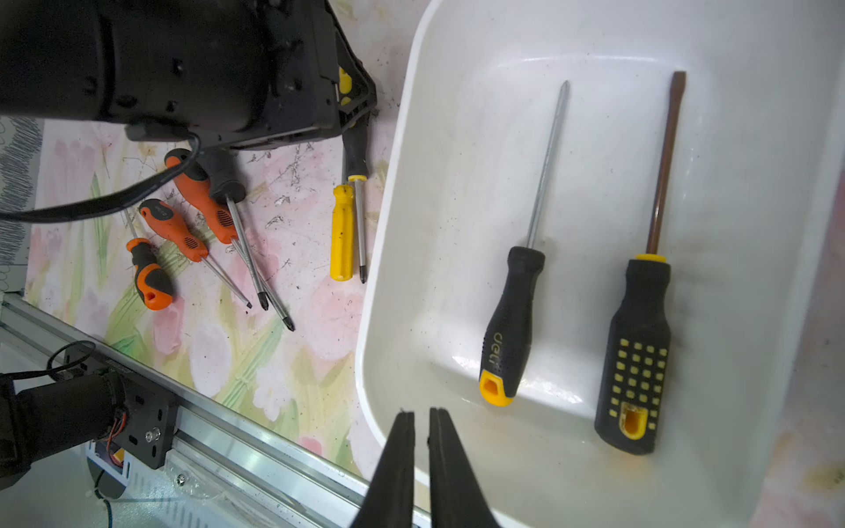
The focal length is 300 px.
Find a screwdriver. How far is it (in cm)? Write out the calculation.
Pixel: (638, 338)
Opposite edges: (621, 450), (684, 71)
Apparent size = √((684 - 621)² + (450 - 71)²) = 384 px
Physical size ≈ 19.2 cm
Depth = focal length · physical size / apparent size = 300 · 19.2 / 384 = 15.0 cm
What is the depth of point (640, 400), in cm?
14.6
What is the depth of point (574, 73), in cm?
18.4
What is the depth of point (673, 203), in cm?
16.4
